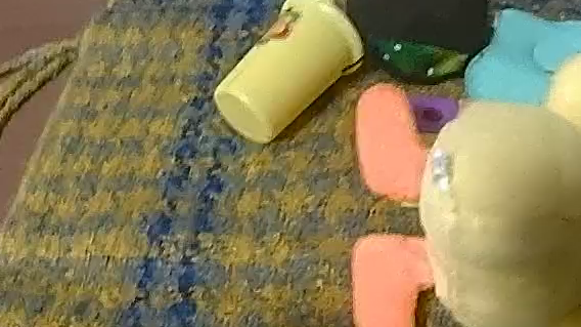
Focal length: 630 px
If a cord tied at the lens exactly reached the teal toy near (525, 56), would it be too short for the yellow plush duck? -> no
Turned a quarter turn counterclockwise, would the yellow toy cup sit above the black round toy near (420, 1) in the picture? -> no
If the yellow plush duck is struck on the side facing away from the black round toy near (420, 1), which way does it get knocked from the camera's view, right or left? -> left
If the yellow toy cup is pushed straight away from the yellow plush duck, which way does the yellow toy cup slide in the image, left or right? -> left
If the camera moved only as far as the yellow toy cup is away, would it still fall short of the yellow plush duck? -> no
